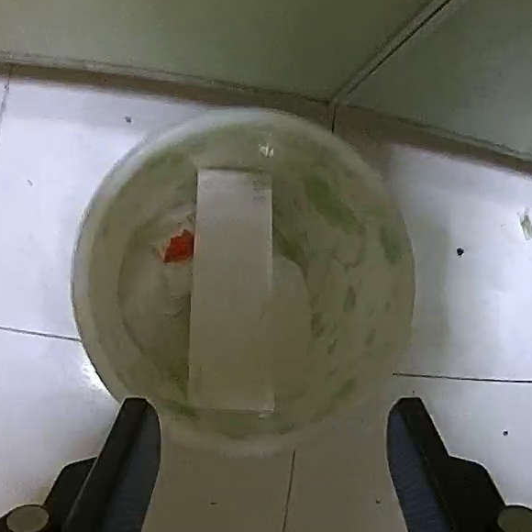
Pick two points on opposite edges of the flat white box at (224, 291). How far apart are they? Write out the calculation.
Real size ≈ 4.9 cm
Edges: (191, 291), (271, 291)
Size in pixels = 271 − 191 = 80 px
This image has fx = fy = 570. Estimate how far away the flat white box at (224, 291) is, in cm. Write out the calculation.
Depth = focal length × real size / size in pixels = 570 × 4.9 / 80 = 34.9 cm
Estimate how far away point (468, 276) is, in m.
0.485
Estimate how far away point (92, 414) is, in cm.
40.3
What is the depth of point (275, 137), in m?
0.334
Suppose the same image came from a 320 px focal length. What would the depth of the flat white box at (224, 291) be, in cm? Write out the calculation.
Depth = focal length × real size / size in pixels = 320 × 4.9 / 80 = 19.6 cm
